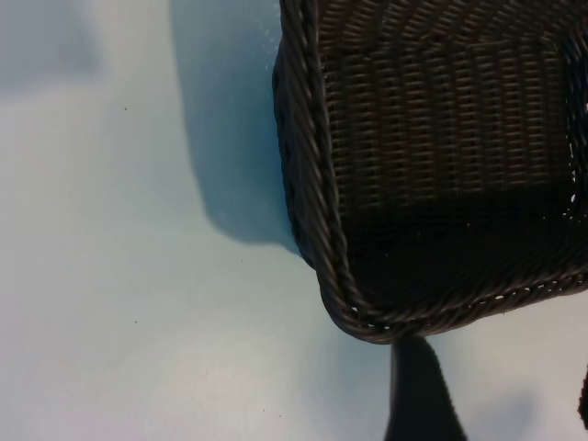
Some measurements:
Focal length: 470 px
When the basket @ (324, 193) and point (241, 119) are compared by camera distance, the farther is point (241, 119).
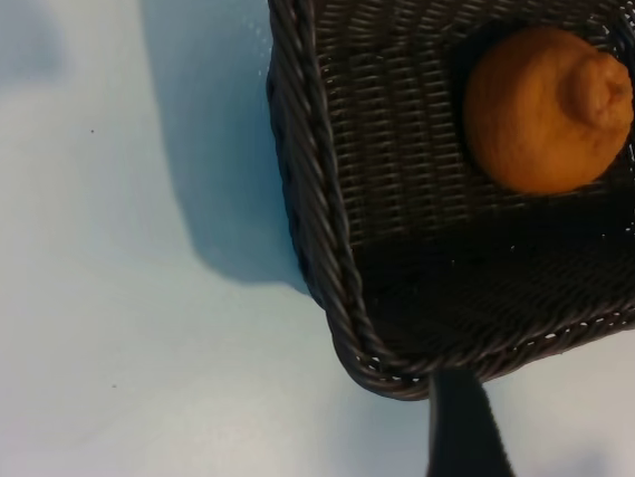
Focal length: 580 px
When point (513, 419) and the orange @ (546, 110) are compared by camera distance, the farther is point (513, 419).
